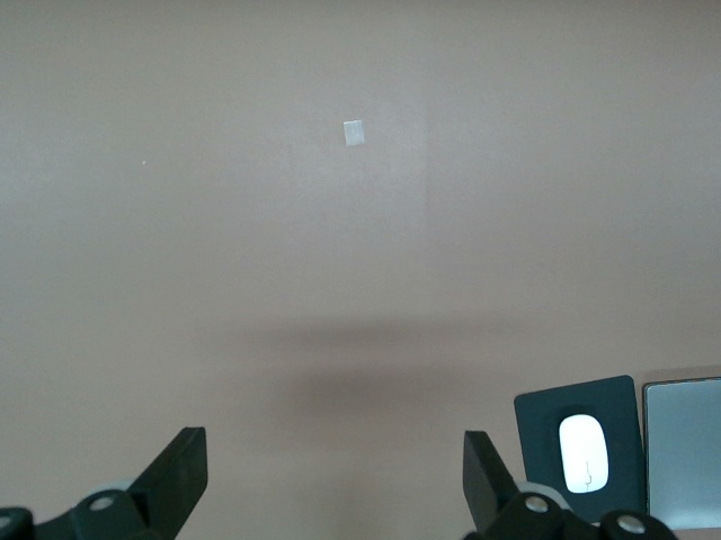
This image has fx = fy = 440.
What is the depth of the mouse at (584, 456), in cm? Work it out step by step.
Actual span ≈ 10.5 cm
Edge pixels: (579, 414), (589, 492)
Span in pixels = √((589 − 579)² + (492 − 414)²) = 79 px
Distance = focal length × actual span ÷ span in pixels = 440 × 10.5 ÷ 79 = 58.5 cm
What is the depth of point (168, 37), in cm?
55.1
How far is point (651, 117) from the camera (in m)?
0.541
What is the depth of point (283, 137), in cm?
56.1
